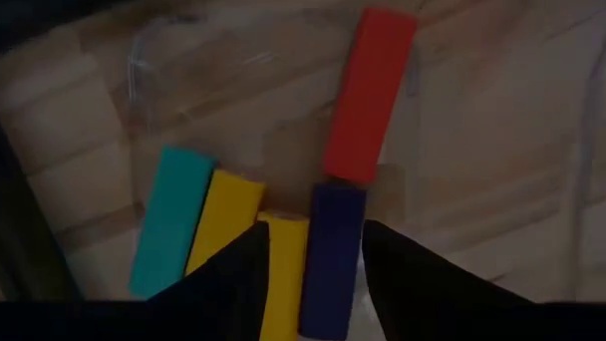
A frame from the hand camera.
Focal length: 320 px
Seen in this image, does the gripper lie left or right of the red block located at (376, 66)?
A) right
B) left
B
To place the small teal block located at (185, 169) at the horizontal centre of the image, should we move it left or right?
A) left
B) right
B
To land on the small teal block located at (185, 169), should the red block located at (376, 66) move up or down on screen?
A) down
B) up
A
